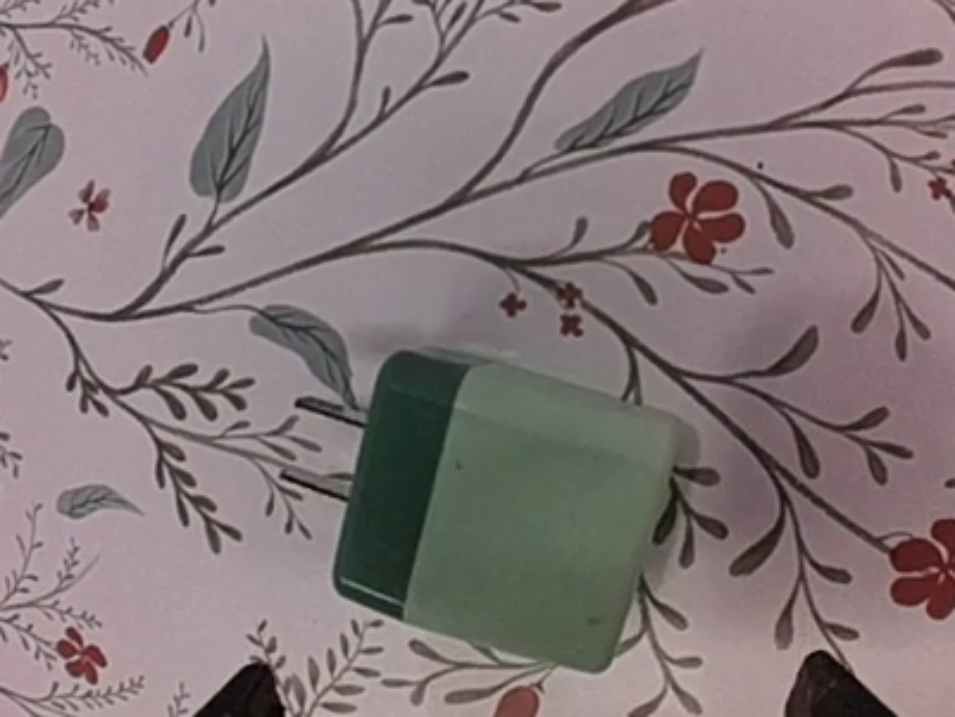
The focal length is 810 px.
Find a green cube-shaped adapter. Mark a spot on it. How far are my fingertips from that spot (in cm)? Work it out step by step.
Where the fingertips would meet: at (534, 705), depth ≈ 9.3 cm
Green cube-shaped adapter: at (510, 513), depth ≈ 11.1 cm
Ahead = object depth - fingertip depth = 11.1 - 9.3 = 1.8 cm
Right of the fingertips ≈ -0.3 cm
Down from the fingertips ≈ -2.1 cm
Total distance = sqrt(ahead^2 + right^2 + down^2) = sqrt(1.8^2 + (-0.3)^2 + (-2.1)^2) = 2.8 cm
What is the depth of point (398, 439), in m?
0.115
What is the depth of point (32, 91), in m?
0.164
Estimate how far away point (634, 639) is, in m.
0.133
